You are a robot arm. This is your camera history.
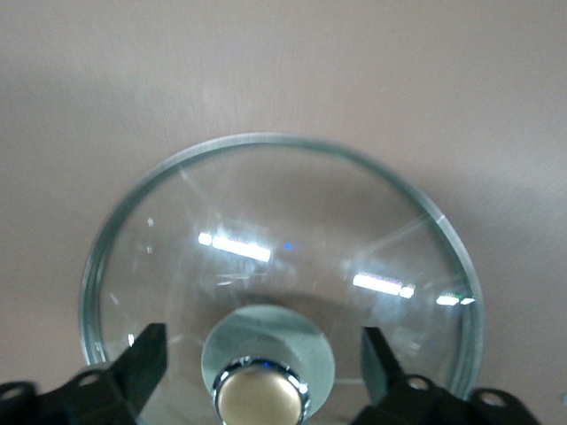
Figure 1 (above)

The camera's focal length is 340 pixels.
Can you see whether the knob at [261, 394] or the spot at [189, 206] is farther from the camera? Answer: the spot at [189, 206]
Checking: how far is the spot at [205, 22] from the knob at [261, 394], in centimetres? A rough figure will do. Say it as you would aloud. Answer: nineteen centimetres
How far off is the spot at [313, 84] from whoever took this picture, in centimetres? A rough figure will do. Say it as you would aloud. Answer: nineteen centimetres
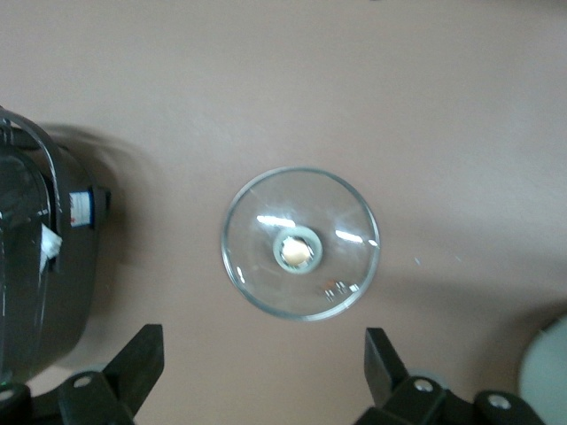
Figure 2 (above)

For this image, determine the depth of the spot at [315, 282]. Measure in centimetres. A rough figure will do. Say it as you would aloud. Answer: fifty-four centimetres
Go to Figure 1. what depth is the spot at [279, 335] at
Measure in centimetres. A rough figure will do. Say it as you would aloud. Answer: seventeen centimetres
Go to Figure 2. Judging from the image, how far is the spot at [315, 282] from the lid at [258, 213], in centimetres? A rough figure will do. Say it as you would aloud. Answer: fourteen centimetres
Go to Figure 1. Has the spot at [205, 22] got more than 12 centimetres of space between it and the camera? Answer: yes
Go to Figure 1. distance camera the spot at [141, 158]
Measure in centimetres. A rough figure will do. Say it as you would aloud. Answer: twenty centimetres
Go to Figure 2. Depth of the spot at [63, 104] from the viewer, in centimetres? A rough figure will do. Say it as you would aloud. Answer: fifty-five centimetres
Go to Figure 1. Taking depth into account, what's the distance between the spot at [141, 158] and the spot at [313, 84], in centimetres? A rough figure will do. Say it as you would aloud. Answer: eleven centimetres
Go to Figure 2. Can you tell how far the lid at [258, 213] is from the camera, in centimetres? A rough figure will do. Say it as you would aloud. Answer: fifty-four centimetres
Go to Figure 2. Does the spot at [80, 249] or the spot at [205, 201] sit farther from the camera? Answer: the spot at [205, 201]
